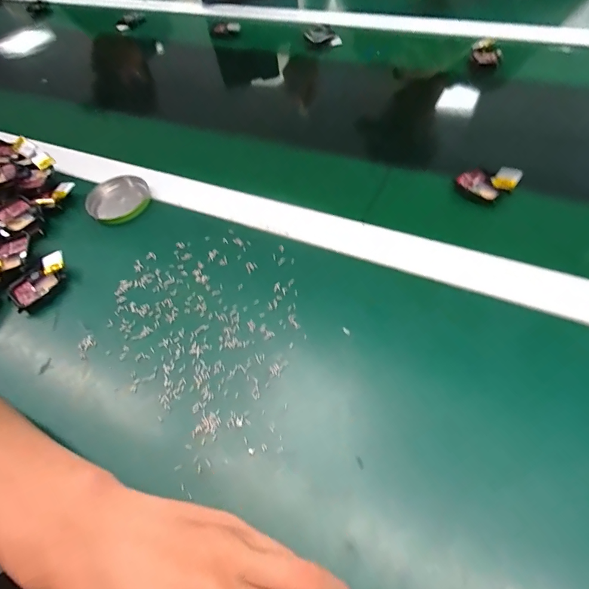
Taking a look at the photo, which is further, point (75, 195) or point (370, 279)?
point (75, 195)

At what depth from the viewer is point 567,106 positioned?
584mm

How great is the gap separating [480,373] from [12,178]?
1.651 ft

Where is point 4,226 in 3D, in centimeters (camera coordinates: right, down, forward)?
(-29.1, -6.8, 38.8)

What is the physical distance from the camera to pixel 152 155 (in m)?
0.698

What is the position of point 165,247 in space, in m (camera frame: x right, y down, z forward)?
(-0.125, -0.046, 0.378)

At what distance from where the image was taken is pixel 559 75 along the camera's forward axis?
56.1 cm

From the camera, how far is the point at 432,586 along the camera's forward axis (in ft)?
1.077

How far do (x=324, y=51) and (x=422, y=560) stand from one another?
64.9cm

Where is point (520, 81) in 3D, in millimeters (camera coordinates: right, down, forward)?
(329, -311, 573)

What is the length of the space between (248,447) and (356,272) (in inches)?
6.49

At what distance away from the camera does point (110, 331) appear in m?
0.332

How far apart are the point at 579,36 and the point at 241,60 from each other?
0.547 meters

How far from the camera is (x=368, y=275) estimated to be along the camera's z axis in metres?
0.335

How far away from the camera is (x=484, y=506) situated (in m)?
0.331

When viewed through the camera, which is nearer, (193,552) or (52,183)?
(193,552)

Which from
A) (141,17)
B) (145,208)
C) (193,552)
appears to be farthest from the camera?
(141,17)

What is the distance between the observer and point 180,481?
262 mm

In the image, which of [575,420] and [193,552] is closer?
[193,552]

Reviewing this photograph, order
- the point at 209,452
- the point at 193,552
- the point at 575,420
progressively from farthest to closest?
1. the point at 575,420
2. the point at 209,452
3. the point at 193,552

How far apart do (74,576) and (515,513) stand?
317 millimetres

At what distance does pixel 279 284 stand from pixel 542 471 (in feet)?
0.853

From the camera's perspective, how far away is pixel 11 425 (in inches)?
9.47
